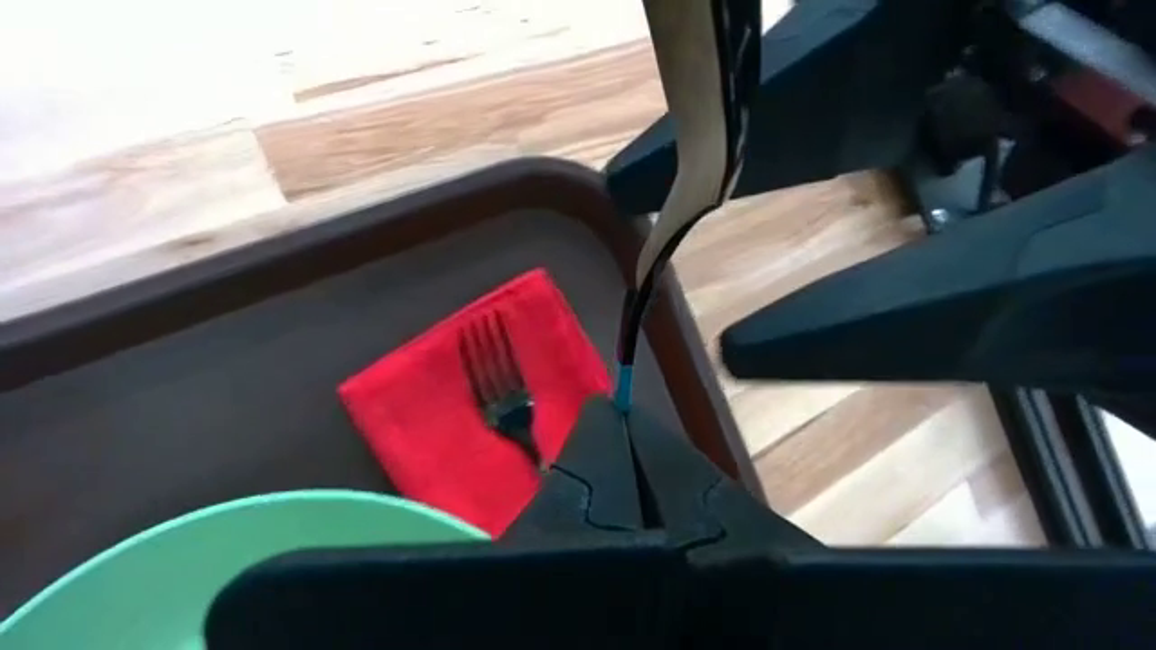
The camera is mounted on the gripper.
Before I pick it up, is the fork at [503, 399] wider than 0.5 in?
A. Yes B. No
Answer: A
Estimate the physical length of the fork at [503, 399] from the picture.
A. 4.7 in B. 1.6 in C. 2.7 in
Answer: C
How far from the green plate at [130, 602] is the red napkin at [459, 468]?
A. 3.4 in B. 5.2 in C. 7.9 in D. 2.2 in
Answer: B
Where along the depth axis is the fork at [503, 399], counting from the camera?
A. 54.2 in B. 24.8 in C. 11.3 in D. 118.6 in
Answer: C
